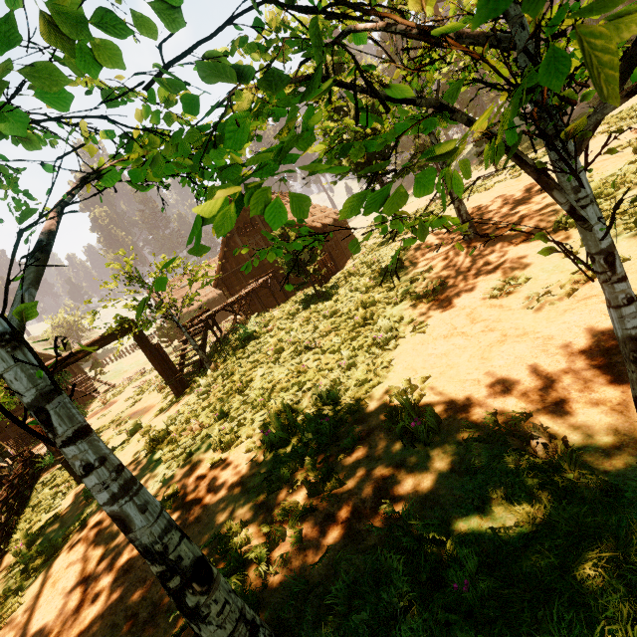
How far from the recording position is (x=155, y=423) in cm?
1073

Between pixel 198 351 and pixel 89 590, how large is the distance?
8.80m

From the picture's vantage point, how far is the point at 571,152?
174cm

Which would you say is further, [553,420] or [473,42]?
[553,420]

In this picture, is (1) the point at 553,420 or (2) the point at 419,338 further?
(2) the point at 419,338

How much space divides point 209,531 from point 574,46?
260 inches

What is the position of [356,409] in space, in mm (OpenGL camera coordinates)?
(665, -1582, -5531)

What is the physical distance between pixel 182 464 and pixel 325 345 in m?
4.48

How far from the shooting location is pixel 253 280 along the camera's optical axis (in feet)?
71.5

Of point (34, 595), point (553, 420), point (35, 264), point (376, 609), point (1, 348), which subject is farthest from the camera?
point (34, 595)

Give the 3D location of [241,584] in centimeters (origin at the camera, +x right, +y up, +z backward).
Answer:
(-81, -280, -334)

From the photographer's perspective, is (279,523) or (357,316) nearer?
(279,523)

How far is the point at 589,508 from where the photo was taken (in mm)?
2559

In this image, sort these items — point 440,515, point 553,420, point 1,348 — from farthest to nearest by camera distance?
point 553,420 → point 440,515 → point 1,348

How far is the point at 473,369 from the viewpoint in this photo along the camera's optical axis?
512 cm

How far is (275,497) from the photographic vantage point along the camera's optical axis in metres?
4.52

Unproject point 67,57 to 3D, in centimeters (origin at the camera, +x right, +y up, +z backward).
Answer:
(-133, 139, -169)

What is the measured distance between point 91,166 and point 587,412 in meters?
11.6

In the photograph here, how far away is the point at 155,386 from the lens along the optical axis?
17422mm

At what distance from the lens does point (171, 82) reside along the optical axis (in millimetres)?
1698

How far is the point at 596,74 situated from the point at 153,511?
2.73 m

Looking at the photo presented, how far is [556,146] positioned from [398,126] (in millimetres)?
840

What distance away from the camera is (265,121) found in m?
3.40
